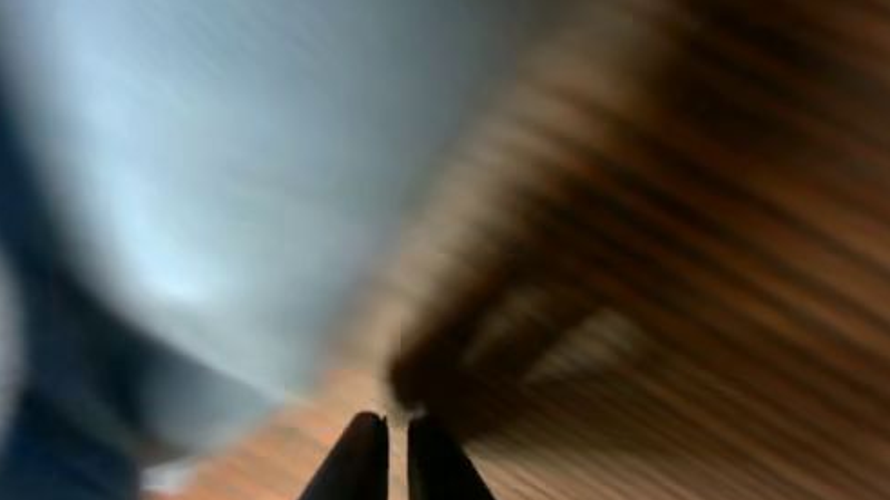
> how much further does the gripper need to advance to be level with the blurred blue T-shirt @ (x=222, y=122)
0.3 inches
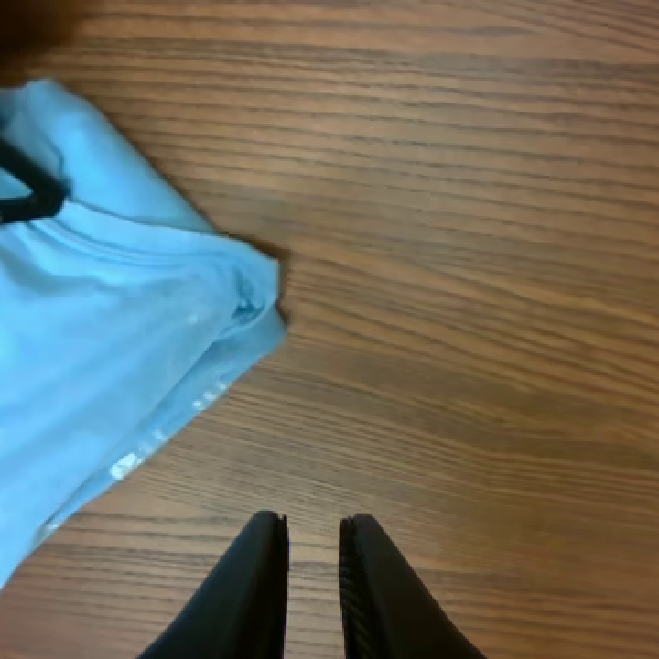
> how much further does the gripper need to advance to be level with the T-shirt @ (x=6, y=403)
7.2 inches
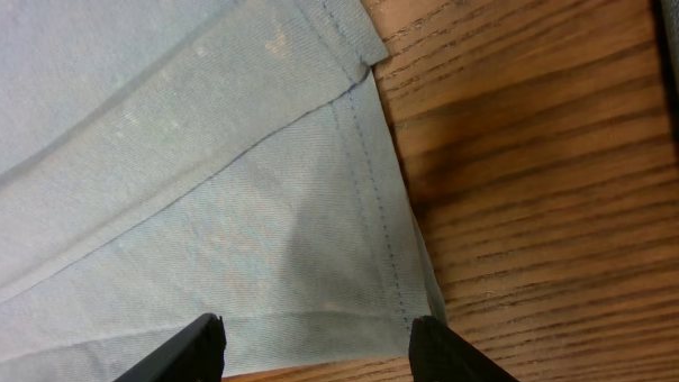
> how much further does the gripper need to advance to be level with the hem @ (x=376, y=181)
1.7 inches
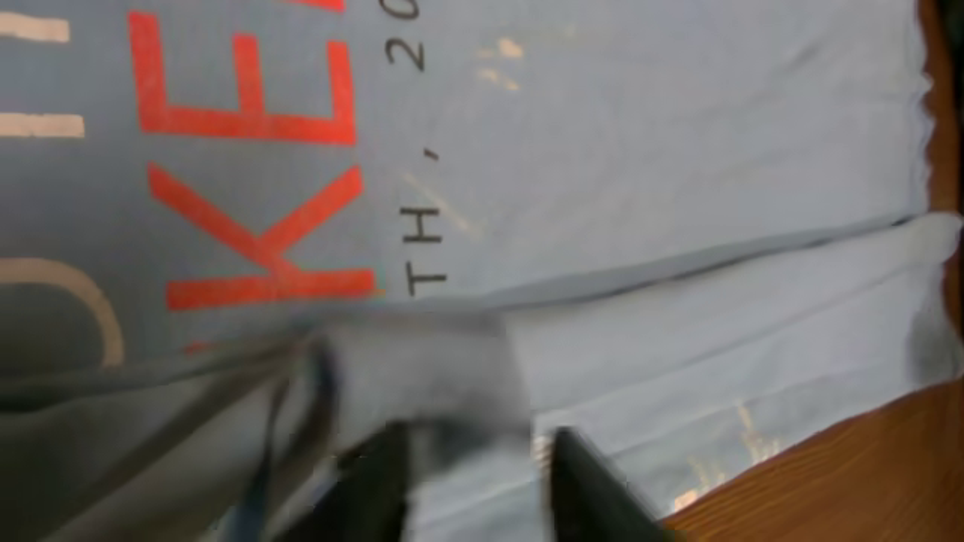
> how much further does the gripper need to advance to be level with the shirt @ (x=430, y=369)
2.3 inches
